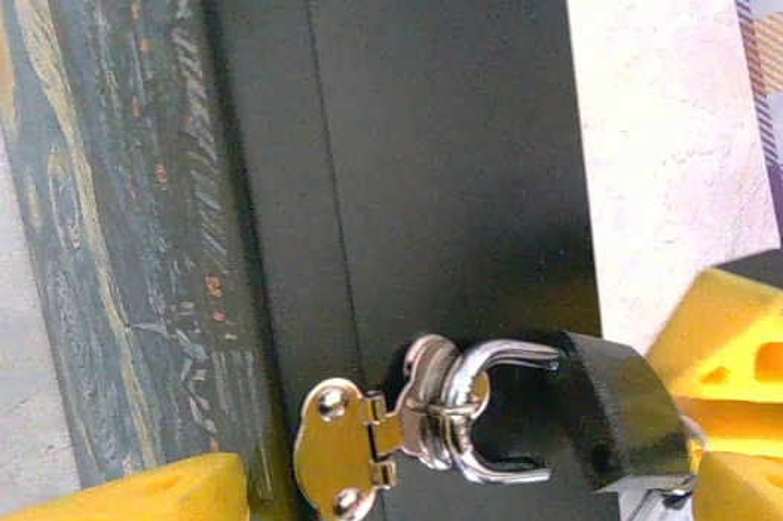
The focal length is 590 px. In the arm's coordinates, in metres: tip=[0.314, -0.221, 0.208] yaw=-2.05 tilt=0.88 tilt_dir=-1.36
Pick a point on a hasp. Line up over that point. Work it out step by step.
Hasp: at (345, 447)
Where the gripper would land: (428, 469)
Gap right in the picture ~ -0.016 m
Gap up in the picture ~ 0.006 m
Picture right, in the arm's axes = (cos(yaw), sin(yaw)) = (cos(-2.05), sin(-2.05)) = (-0.461, -0.887)
Picture up, in the arm's axes = (-sin(yaw), cos(yaw)) = (0.887, -0.461)
Move = gap right * picture right + gap up * picture up = -0.016 * (-0.461, -0.887) + 0.006 * (0.887, -0.461) = (0.013, 0.011) m
Goal = tip + move = (0.314, -0.221) + (0.013, 0.011) = (0.327, -0.210) m
Distance to move = sqrt(0.013**2 + 0.011**2) = 0.017 m
Lined up before the move (within 0.02 m)? 0.017 < 0.02, so yes
